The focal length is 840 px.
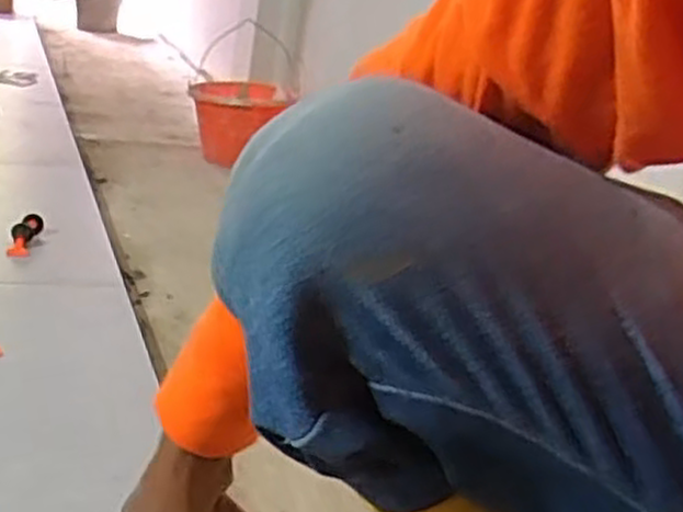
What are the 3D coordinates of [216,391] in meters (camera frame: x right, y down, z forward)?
(-0.073, 0.079, 0.482)

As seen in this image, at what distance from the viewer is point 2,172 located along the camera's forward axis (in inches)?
58.25

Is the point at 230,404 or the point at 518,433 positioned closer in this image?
the point at 518,433

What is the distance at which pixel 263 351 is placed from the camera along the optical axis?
33.0cm

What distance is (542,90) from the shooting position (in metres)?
0.353

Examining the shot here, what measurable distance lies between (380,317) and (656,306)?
4.06 inches

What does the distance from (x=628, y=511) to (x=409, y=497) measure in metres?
0.087

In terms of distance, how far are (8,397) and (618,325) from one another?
25.18 inches

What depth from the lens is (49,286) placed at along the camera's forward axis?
106.0cm

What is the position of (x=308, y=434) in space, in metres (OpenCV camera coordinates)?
(-0.014, 0.068, 0.322)

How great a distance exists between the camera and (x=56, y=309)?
1.009 m

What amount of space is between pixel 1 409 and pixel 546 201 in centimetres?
61.4

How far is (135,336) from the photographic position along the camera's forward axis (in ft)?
3.346

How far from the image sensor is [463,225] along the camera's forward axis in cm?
32.0

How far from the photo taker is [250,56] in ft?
6.520

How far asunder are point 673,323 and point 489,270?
0.077 meters

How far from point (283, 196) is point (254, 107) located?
1.511m

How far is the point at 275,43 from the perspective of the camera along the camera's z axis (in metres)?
2.000

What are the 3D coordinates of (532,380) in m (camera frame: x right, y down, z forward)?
(0.067, 0.047, 0.332)

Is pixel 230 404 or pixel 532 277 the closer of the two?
pixel 532 277

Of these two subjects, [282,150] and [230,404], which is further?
[230,404]
